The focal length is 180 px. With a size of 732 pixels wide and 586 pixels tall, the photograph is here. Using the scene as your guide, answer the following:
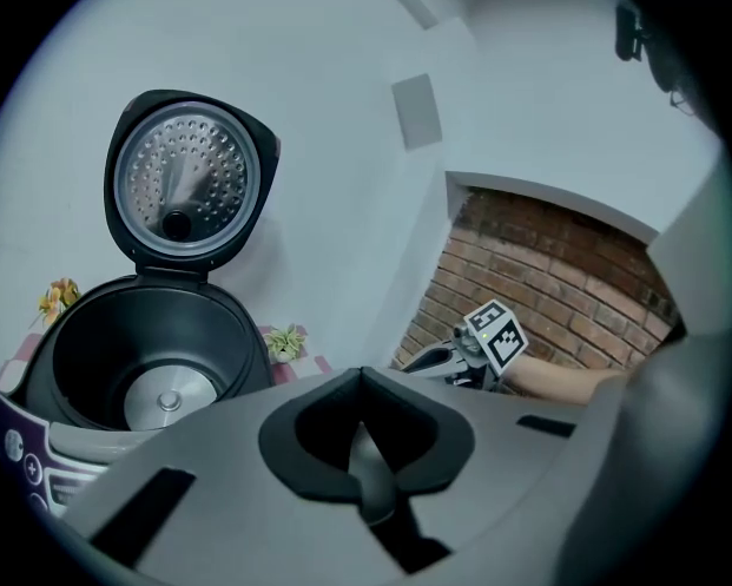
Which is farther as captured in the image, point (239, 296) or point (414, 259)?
point (414, 259)

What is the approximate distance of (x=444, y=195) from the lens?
1.734 ft

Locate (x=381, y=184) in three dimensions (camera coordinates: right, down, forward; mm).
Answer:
(54, -364, 536)

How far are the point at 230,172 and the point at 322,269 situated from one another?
37.3cm

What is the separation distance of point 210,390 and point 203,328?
0.104m

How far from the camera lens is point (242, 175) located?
0.208 m

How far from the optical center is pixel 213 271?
0.342 metres

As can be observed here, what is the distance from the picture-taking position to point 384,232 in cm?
56.8

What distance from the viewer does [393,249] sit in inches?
21.48

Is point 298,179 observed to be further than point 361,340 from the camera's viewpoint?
No

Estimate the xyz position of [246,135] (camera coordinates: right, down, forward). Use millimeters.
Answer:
(-172, -229, 171)

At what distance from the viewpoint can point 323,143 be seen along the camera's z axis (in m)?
0.366

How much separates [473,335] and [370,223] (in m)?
0.477

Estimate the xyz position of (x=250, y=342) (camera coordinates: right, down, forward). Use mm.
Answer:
(-141, 62, 191)

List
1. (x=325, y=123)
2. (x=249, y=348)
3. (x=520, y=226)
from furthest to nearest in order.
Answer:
(x=520, y=226)
(x=325, y=123)
(x=249, y=348)

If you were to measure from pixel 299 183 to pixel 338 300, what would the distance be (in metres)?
0.403

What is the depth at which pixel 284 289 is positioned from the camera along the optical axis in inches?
19.40

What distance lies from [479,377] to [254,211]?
1.424ft

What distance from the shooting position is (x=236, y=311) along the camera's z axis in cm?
22.6

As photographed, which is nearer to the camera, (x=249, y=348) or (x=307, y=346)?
(x=249, y=348)

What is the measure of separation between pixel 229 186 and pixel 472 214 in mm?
705

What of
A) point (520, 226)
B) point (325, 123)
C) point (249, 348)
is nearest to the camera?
point (249, 348)

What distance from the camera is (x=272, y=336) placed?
37.0 centimetres
